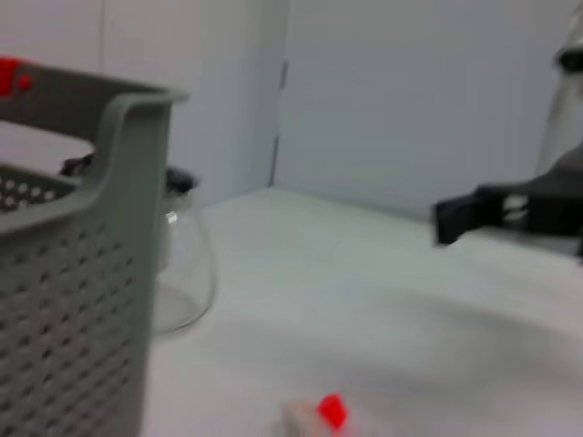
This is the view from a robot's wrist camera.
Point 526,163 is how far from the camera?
80.7 cm

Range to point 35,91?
31.7 cm

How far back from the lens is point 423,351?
45.3 cm

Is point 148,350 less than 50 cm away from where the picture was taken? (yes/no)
yes

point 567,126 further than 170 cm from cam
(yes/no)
no

